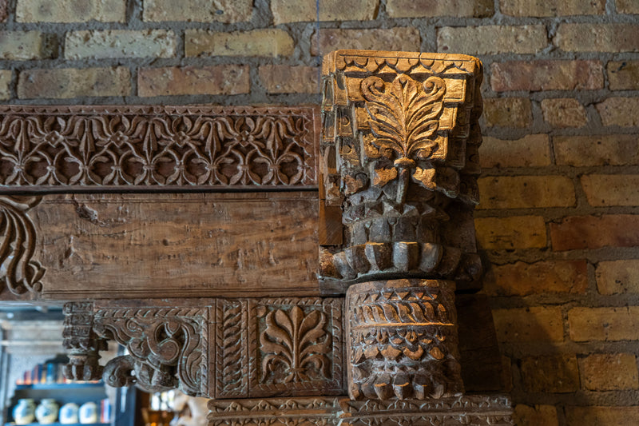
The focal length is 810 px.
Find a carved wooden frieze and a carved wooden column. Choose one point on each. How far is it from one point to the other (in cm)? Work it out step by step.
Carved wooden frieze: pixel (361, 412), depth ~ 138.0 cm
Carved wooden column: pixel (399, 213), depth ~ 131.3 cm
Offset in the image plane ~ 34.4 cm
Depth offset = 138.0 - 131.3 = 6.7 cm
Distance = sqrt(offset in the image plane**2 + depth offset**2) = sqrt(34.4**2 + 6.7**2) = 35.0 cm
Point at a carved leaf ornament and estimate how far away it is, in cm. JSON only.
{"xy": [404, 125], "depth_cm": 123.6}
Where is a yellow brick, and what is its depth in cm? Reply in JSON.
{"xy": [239, 43], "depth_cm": 169.5}
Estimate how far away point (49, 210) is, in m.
1.495
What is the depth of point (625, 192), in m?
1.630
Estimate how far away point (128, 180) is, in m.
1.502
